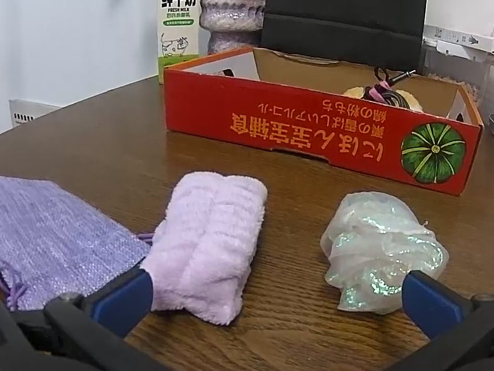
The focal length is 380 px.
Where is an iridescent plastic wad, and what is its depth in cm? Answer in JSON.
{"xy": [380, 249], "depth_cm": 16.9}
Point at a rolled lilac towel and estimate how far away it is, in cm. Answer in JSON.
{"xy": [210, 243], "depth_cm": 18.3}
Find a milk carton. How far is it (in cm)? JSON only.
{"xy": [178, 16], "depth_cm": 57.9}
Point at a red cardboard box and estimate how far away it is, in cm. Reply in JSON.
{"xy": [319, 125], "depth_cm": 34.9}
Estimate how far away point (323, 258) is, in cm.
23.7
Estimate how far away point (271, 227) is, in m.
0.265
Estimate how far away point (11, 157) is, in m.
0.330
